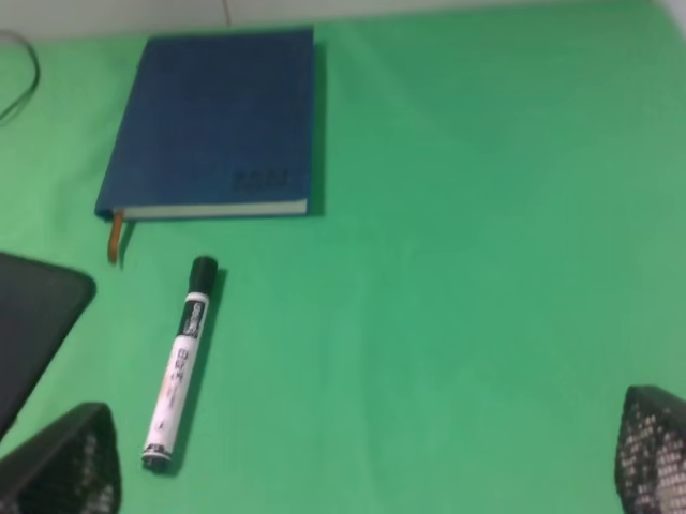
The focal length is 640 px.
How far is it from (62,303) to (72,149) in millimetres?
162

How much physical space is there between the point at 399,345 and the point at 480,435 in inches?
2.91

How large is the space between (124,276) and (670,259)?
375mm

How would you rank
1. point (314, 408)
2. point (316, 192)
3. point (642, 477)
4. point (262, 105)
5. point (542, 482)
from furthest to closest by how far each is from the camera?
point (262, 105), point (316, 192), point (314, 408), point (542, 482), point (642, 477)

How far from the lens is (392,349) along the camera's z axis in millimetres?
408

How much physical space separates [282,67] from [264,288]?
22.5 centimetres

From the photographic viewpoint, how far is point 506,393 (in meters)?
0.39

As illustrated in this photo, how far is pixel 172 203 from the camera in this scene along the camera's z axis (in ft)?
1.57

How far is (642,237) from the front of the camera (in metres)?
0.45

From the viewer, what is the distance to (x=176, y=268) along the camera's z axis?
46.1cm

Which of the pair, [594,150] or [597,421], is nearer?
[597,421]

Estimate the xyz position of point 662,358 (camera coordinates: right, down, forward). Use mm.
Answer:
(194, 58, 393)

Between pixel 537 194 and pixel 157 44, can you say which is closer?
pixel 537 194

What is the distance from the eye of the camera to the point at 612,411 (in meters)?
0.37

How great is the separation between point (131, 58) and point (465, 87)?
12.43 inches

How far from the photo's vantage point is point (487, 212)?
1.558 feet

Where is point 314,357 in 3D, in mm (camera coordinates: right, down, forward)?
(-17, 61, 409)

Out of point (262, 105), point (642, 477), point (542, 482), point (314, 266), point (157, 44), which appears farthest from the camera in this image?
point (157, 44)

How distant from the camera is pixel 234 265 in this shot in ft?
1.50

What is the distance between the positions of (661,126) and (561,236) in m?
0.15

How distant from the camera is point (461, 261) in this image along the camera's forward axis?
0.45 metres

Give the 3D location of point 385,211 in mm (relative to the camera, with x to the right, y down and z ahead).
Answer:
(33, -37, 482)

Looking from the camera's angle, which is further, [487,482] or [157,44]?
[157,44]
